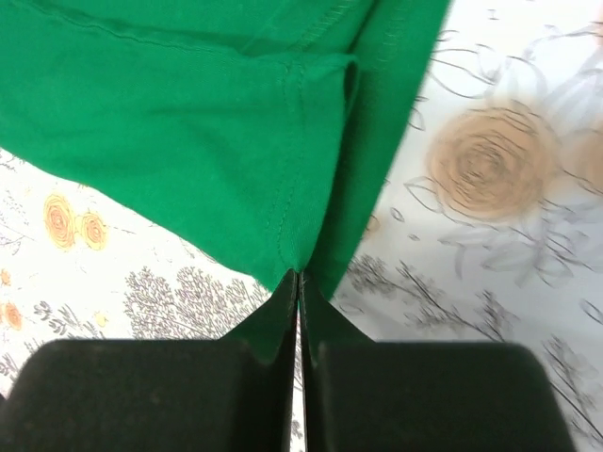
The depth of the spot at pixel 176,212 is 20 centimetres.
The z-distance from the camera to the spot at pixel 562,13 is 11 centimetres.
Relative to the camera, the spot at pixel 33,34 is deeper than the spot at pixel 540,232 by 10 centimetres.
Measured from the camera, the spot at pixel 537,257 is 13 centimetres away.
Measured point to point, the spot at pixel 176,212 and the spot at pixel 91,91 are 9 centimetres apart.
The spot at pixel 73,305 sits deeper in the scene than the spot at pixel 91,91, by 7 centimetres.
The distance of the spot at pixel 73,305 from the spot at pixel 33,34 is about 19 centimetres.
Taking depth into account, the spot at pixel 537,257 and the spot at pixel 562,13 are 8 centimetres apart.
